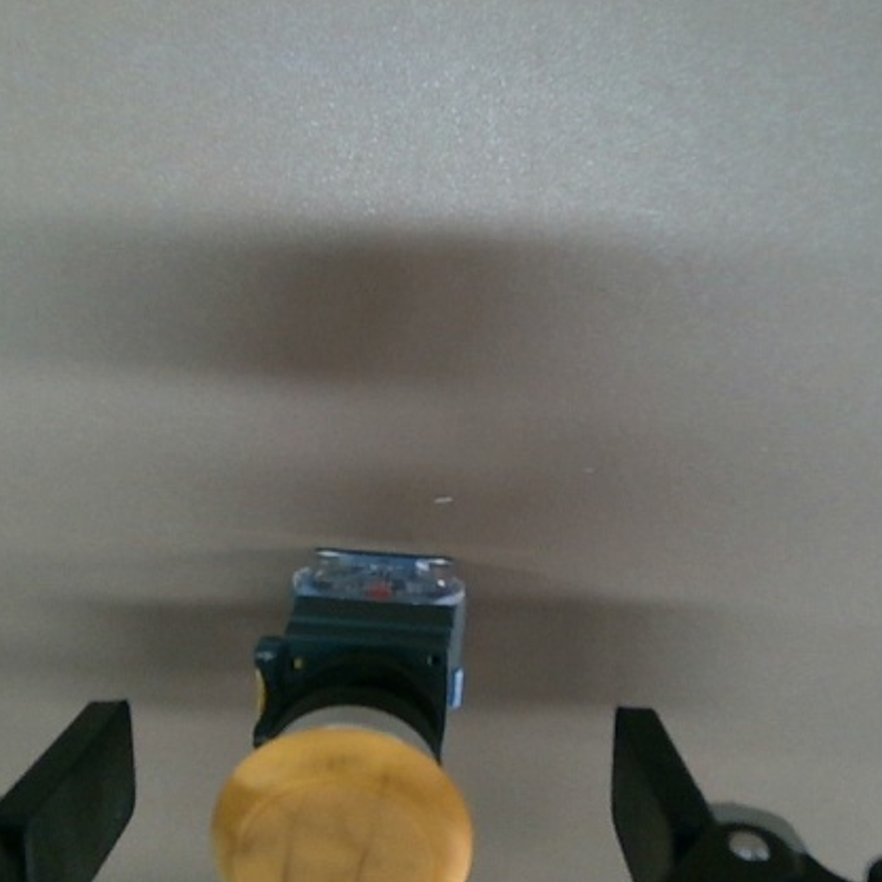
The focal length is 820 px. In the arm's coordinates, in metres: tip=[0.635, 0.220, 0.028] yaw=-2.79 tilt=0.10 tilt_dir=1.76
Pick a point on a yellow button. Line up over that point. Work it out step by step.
Yellow button: at (345, 832)
Spot straight below the gripper: (380, 728)
Gap right in the image ≈ -0.002 m
Gap up in the image ≈ 0.011 m, ignoring height (the point only appears below the landing spot because of the viewpoint)
Image right, in the arm's axes = (cos(yaw), sin(yaw)) = (cos(-2.79), sin(-2.79)) = (-0.939, -0.344)
Image up, in the arm's axes = (-sin(yaw), cos(yaw)) = (0.344, -0.939)
Move = gap right * image right + gap up * image up = -0.002 * (-0.939, -0.344) + 0.011 * (0.344, -0.939) = (0.006, -0.010) m
New position = tip + move = (0.635, 0.220) + (0.006, -0.010) = (0.641, 0.210) m
Length of the move = sqrt(0.006^2 + (-0.010)^2) = 0.012 m
Lined up before moving (within 0.02 m)? 0.012 < 0.02, so yes
